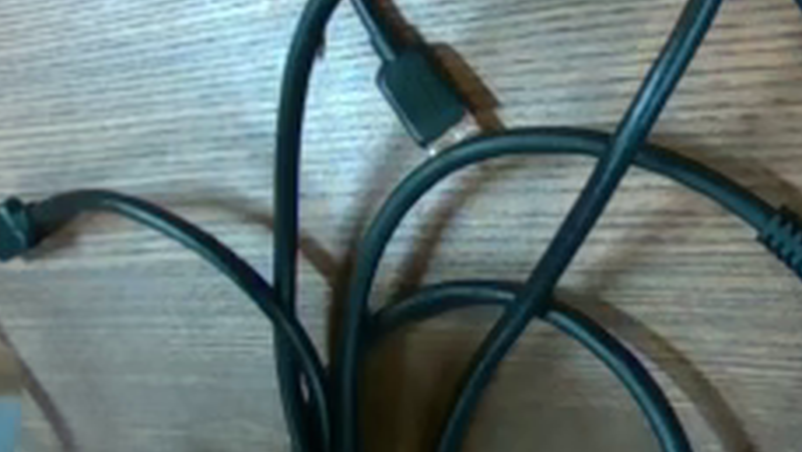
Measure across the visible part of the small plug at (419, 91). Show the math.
True span: about 2.0 cm
Opposite edges: (396, 56), (446, 132)
Apparent span = sqrt((446 - 396)^2 + (132 - 56)^2) = 91 px
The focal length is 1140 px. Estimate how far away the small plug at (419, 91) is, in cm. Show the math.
Depth = focal length * true span / apparent span = 1140 * 2.0 / 91 = 25.1 cm
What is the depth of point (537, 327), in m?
0.26
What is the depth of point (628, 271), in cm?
24.4
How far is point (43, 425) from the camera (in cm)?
33.1
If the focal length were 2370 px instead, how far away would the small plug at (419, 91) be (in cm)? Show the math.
Depth = focal length * true span / apparent span = 2370 * 2.0 / 91 = 52.1 cm
